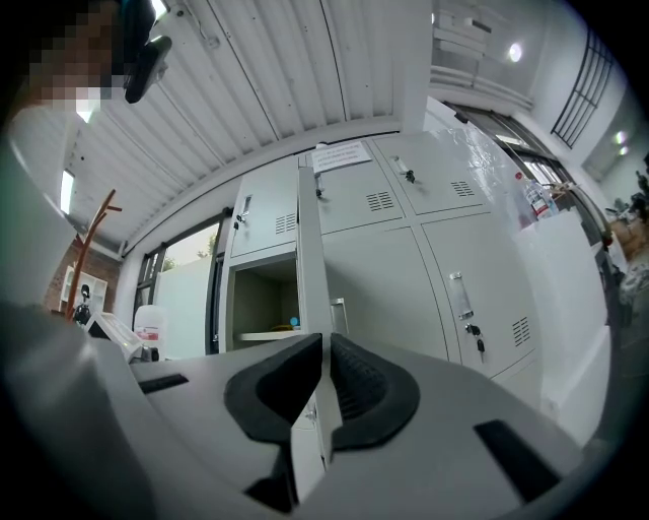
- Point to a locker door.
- x=311, y=255
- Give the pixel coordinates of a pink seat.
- This image doesn't seem to have a pink seat in it.
